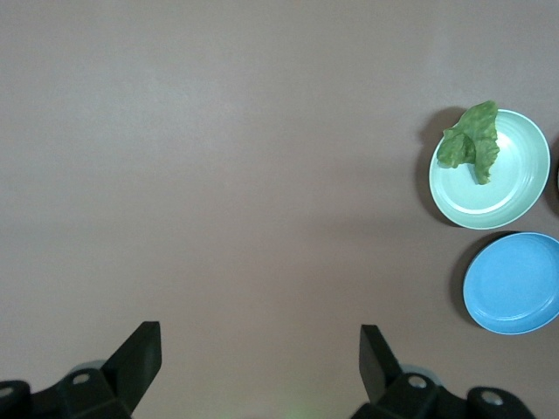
range the surface at (132, 51) to the surface at (400, 203): 20.2 inches.
the surface at (216, 17) distance from viewpoint: 20.8 inches.
the surface at (290, 396) distance to camera: 26.6 inches.
